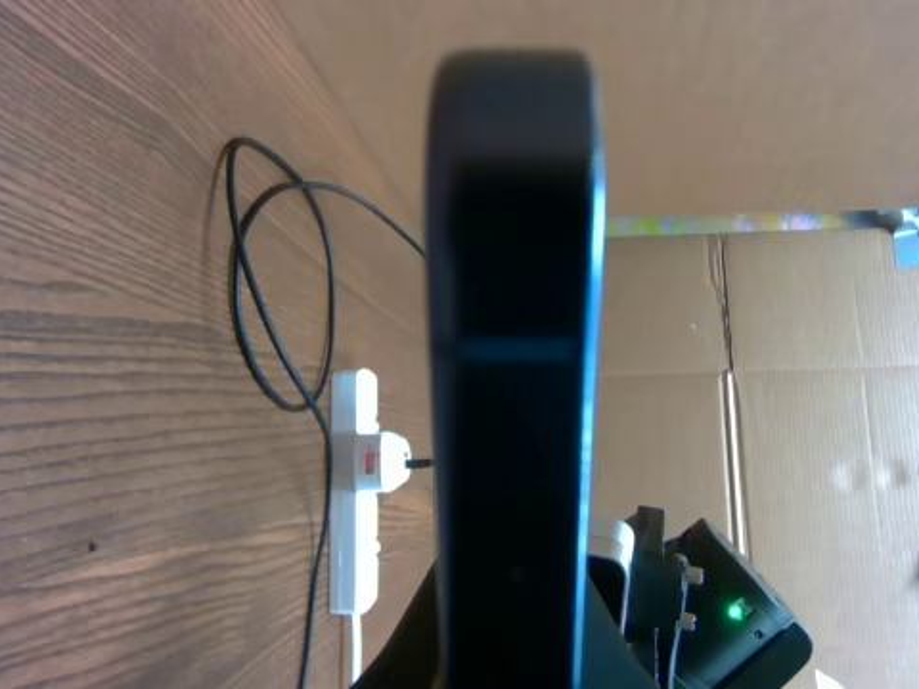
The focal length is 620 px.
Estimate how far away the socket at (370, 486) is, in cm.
54.2
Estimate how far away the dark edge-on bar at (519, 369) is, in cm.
5.3
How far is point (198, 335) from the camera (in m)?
0.350
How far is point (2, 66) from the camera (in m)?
0.232
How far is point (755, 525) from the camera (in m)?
0.877
